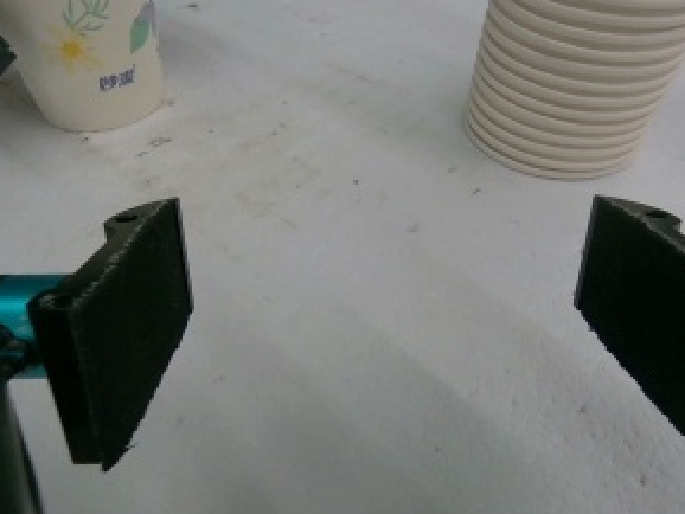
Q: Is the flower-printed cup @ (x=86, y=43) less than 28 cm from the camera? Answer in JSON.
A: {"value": true}
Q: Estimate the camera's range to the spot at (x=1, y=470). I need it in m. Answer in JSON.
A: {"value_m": 0.049}
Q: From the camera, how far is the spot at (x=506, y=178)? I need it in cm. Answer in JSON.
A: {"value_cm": 19.7}
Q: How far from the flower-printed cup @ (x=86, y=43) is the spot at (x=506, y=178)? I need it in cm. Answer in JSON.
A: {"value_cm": 16.3}
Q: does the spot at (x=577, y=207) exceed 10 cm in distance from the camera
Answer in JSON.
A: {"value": true}
